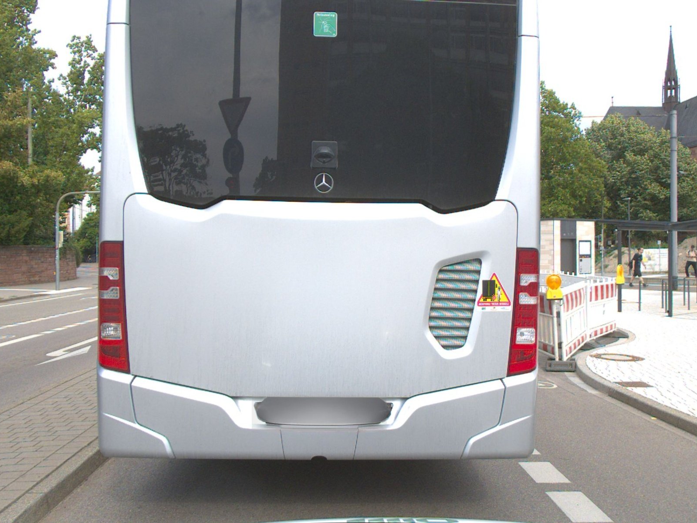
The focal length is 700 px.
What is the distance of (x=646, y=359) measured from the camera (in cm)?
1018

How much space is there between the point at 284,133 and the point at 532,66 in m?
1.41

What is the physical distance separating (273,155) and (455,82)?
3.47 feet

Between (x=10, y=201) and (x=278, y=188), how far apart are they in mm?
43178

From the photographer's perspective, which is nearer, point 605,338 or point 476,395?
point 476,395

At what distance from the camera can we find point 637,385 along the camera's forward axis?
8.02 meters

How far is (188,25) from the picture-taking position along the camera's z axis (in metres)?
3.82

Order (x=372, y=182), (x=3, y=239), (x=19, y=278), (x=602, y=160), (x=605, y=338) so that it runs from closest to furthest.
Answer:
(x=372, y=182)
(x=605, y=338)
(x=3, y=239)
(x=19, y=278)
(x=602, y=160)

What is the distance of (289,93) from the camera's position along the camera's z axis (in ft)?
12.6

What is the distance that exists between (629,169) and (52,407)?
78024mm

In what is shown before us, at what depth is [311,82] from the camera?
3.80 m

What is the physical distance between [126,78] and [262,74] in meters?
0.72

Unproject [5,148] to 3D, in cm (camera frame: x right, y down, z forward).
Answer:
(-2022, -633, 4192)

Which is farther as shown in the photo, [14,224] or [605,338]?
[14,224]

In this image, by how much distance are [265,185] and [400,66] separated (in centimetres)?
94

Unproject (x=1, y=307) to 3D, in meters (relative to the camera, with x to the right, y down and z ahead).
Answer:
(-13.07, 1.64, 26.79)

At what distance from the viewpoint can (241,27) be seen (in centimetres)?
388

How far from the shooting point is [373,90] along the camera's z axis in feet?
12.4

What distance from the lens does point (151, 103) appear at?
383 centimetres

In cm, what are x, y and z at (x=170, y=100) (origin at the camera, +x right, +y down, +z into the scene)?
(-96, -83, 381)

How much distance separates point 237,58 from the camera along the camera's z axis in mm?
3784

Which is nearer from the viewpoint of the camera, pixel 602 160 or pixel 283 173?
pixel 283 173

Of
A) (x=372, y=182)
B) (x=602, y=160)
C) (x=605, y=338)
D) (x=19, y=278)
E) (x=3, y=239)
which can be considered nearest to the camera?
(x=372, y=182)
